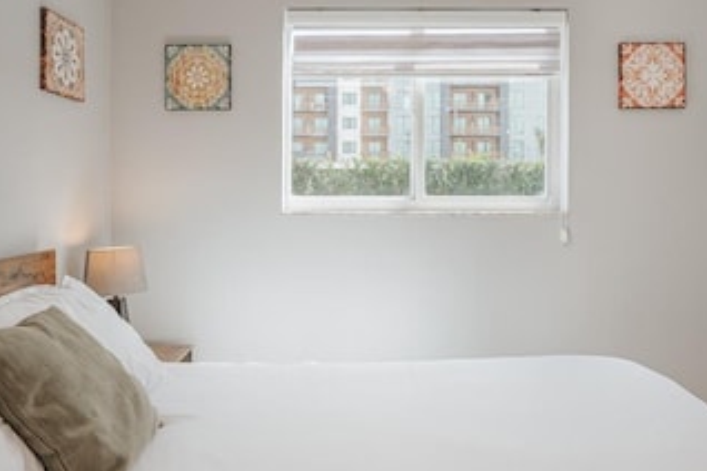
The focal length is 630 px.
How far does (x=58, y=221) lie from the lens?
2460 millimetres

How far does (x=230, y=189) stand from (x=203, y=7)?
90 centimetres

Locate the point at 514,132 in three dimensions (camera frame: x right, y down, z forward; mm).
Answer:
(815, -541, 3187)

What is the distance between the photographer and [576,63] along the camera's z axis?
3.03 meters

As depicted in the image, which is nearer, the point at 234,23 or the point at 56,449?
the point at 56,449

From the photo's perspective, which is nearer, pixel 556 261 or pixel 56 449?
pixel 56 449

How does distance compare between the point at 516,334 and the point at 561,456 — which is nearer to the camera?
the point at 561,456

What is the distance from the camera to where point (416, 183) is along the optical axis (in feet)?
10.4

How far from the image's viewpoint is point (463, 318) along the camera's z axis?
10.2 feet

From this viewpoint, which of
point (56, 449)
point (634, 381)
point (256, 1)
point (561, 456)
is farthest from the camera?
point (256, 1)

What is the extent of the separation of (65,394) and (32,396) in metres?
0.07

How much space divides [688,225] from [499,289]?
0.97m

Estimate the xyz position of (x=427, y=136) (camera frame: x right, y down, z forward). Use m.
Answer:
(0.37, -0.52, 3.18)

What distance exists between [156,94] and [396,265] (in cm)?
145

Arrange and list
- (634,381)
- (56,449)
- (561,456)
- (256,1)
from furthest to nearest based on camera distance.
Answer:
(256,1) → (634,381) → (561,456) → (56,449)

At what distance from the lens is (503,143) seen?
3192 millimetres

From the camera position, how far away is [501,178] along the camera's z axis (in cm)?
320

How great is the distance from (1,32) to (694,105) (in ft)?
9.96

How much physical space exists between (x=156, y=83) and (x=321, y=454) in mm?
2153

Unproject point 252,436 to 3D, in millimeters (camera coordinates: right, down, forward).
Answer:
(-250, 481, 1564)

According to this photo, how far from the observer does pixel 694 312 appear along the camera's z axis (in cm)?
315

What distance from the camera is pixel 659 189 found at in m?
3.10

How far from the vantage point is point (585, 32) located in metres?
3.02
